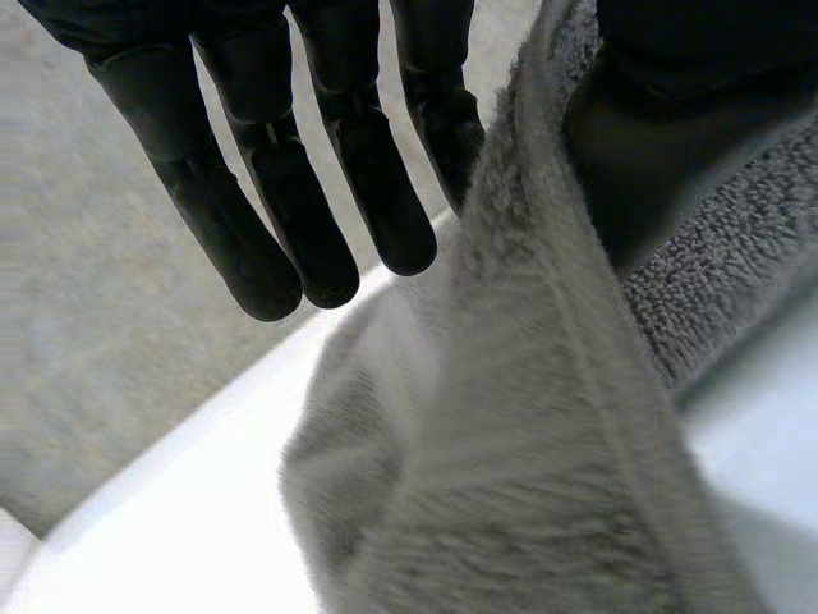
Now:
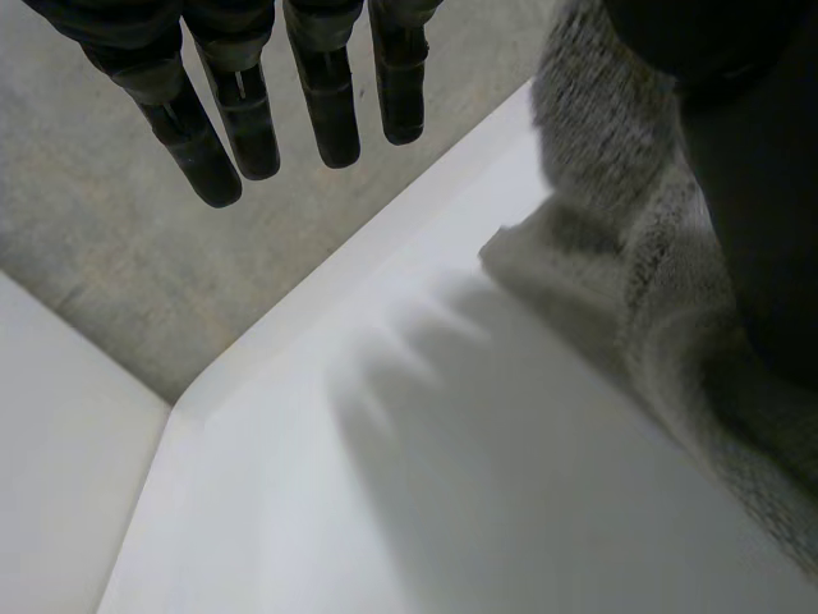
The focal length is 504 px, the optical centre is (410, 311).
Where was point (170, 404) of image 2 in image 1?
[39, 538]
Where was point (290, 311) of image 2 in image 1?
[166, 449]
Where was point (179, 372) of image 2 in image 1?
[56, 505]
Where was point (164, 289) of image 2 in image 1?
[52, 426]
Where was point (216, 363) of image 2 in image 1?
[95, 496]
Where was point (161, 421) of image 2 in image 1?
[26, 557]
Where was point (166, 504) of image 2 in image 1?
out of view
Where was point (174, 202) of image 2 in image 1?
[72, 348]
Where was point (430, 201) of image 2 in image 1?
[291, 357]
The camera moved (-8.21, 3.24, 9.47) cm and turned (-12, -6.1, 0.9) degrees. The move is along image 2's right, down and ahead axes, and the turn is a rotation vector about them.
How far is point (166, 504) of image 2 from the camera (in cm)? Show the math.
Match in image 1: out of view, so can't triangulate
Depth by eye ≈ 31.0 cm
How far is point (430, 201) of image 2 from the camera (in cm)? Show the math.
Match in image 1: (291, 357)
Lens distortion: small
Corrected for the turn = (291, 357) rotated by (12, 6.1, -0.9) degrees = (346, 252)
Disparity in x = 346 - 430 = -84 px
Pixels from centre = 346 - 410 = -64 px
Depth = (focal length × move right - pixels from centre × move ahead) / disparity = (504 × (-8.21) - (-64) × 9.47) / (-84) = (-4137.84 - (-606.08)) / (-84) = -3531.76 / (-84) = 42.0 cm
